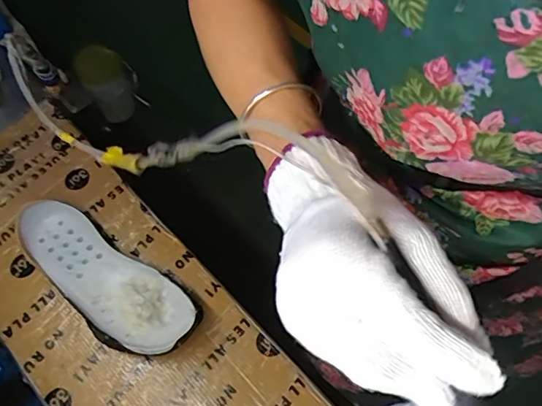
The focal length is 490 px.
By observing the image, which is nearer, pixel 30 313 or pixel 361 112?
pixel 361 112

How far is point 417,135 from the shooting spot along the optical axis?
9.93 inches

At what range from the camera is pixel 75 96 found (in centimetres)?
78.7

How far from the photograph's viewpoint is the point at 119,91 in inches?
32.83

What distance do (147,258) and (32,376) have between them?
0.18 m

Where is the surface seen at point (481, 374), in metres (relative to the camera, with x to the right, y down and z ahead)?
(0.091, 0.074, 0.213)

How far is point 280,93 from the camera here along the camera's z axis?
1.047ft

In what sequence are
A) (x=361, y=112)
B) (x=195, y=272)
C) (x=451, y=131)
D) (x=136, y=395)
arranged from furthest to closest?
1. (x=195, y=272)
2. (x=136, y=395)
3. (x=361, y=112)
4. (x=451, y=131)

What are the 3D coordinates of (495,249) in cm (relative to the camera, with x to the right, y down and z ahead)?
(15.3, 3.2, 33.8)

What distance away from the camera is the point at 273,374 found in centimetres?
56.0

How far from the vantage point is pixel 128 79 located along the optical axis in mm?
831

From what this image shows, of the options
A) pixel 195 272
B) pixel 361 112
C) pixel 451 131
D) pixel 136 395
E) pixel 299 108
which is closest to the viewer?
pixel 451 131

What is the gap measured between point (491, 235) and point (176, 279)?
39.5 centimetres

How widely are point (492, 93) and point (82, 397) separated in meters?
0.53

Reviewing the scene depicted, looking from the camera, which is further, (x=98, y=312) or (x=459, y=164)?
(x=98, y=312)

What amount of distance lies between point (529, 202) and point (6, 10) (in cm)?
78.7

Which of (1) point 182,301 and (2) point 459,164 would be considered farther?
(1) point 182,301

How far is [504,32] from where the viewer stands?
0.614 feet

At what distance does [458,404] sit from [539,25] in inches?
6.48

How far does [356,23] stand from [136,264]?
442mm

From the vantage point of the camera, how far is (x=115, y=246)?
2.063ft

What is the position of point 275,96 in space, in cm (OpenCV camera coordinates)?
(0.3, -6.9, 31.9)

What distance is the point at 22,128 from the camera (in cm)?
69.0
